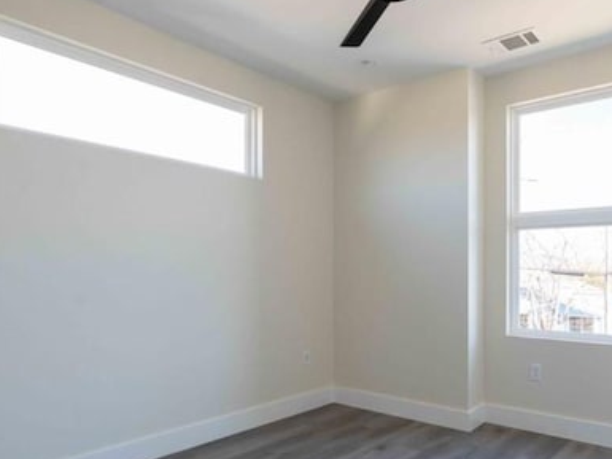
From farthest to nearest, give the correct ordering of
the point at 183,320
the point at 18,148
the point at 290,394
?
the point at 290,394 → the point at 183,320 → the point at 18,148

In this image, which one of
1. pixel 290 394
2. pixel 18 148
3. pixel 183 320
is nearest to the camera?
pixel 18 148

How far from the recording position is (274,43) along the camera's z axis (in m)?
3.42

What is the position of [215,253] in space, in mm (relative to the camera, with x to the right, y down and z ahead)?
(-638, 183, 3485)

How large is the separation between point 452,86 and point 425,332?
195cm

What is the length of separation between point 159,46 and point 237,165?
3.10 feet

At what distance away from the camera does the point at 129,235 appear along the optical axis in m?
3.04

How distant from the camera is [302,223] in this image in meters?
4.18

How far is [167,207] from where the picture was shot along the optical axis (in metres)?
3.25

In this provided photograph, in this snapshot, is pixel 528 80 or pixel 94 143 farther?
pixel 528 80

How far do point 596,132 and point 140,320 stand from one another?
3397 mm

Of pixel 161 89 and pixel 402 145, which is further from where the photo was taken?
pixel 402 145

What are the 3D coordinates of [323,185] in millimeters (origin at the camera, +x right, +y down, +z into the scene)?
(177, -396, 4403)

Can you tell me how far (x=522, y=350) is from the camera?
3.45 metres

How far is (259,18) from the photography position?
3.08 m

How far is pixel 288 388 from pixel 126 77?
2584 millimetres

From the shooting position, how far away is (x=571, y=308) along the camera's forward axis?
332cm

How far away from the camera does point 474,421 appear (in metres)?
3.41

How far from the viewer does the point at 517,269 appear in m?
3.61

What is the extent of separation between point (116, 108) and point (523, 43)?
2.70 m

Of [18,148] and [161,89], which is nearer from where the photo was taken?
[18,148]

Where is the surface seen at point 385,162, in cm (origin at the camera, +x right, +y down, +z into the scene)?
(70, -56, 409)

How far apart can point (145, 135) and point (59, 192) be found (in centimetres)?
69
